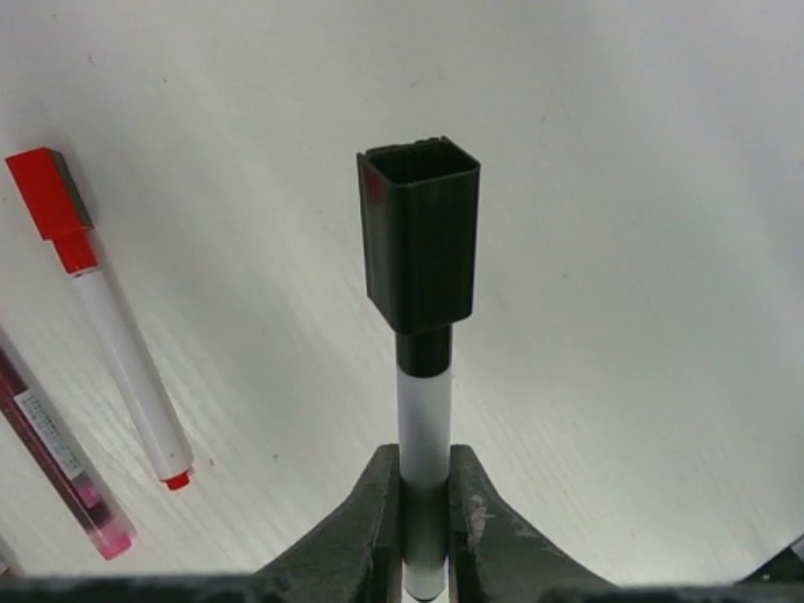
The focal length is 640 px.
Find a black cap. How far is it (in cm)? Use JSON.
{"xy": [420, 187], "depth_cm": 7.4}
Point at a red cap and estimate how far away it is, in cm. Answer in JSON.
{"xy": [41, 176], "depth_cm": 17.1}
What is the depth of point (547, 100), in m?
0.208
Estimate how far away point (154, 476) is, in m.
0.205
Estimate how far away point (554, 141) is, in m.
0.211
